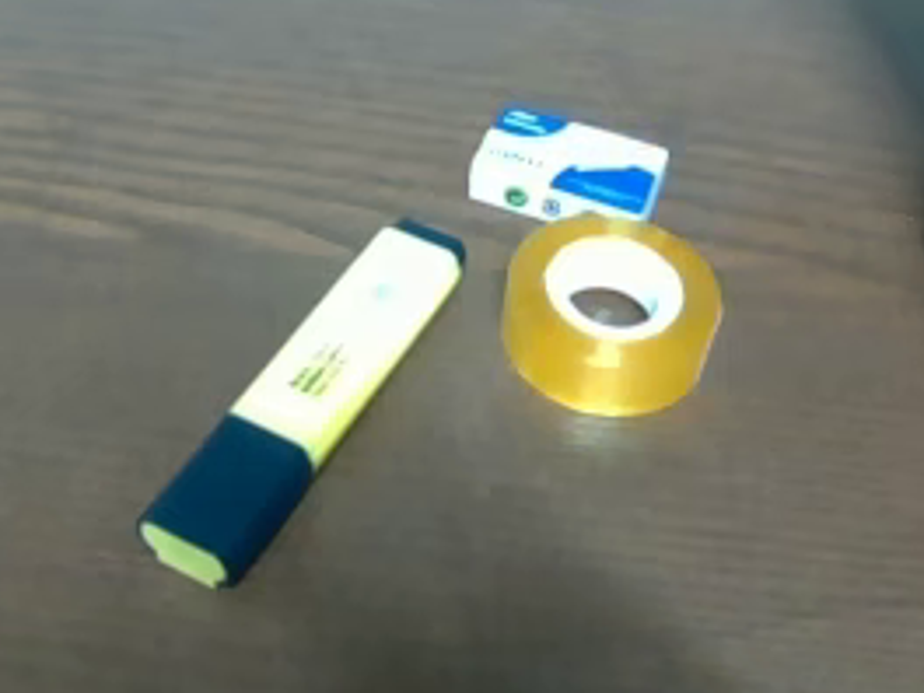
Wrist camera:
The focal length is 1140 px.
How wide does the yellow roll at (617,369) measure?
about 2.0 inches
